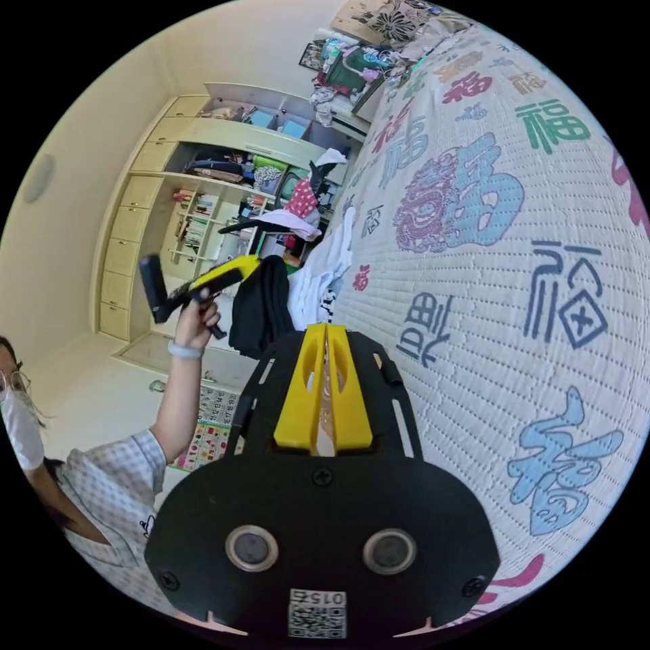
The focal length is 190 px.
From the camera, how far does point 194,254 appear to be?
1.85 metres

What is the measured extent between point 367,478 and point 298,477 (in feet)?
0.06

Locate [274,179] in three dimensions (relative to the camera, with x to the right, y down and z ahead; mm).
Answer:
(-494, -1435, 1434)

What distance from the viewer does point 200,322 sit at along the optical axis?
0.28 meters

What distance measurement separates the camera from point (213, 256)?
6.267 ft

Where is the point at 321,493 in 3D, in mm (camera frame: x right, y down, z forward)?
(-1, 44, 41)

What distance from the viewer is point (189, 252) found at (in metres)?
1.83

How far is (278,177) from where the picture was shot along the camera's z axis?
4.717 feet

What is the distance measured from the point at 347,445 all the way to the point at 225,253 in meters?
2.29

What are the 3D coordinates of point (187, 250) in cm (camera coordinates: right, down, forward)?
(-166.6, -95.6, 181.5)

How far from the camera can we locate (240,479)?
42 mm

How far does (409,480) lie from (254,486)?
0.04 meters

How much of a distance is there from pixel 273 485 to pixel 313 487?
1.1 centimetres

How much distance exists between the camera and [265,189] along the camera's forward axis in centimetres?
145.8

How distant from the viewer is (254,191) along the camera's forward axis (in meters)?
1.47

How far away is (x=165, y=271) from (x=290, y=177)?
73.42 inches

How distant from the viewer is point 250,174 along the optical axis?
1391 mm
